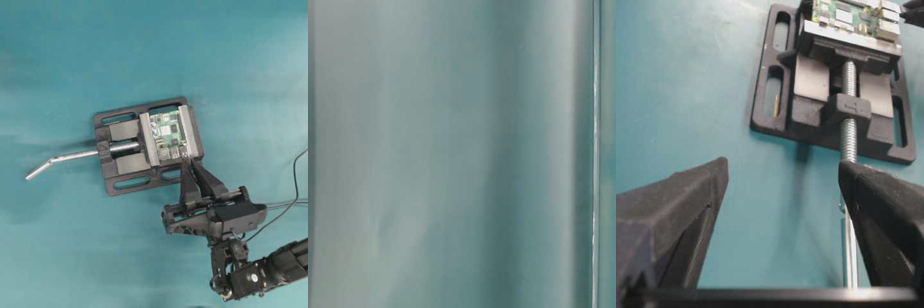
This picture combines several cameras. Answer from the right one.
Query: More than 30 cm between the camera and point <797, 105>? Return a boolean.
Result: True
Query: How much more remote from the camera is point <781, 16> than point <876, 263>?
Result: Approximately 36 cm.
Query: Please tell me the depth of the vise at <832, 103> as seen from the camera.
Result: About 36 cm from the camera.
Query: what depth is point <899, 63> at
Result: It's about 47 cm away.
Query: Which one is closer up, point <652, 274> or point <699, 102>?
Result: Point <652, 274> is nearer the lens.
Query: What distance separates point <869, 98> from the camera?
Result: That's 40 cm.
